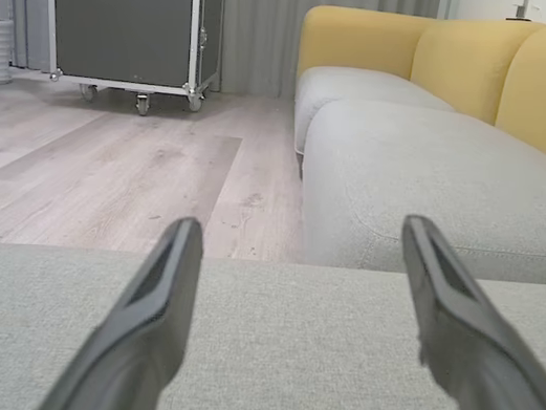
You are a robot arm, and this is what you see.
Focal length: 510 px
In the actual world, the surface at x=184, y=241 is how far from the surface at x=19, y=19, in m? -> 4.027 m
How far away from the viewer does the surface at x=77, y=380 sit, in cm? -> 7.1 cm
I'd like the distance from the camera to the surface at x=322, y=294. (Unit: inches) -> 16.4 in
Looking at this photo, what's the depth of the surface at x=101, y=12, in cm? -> 246.9 cm
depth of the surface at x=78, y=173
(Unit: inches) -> 68.1 in
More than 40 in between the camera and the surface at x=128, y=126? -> yes
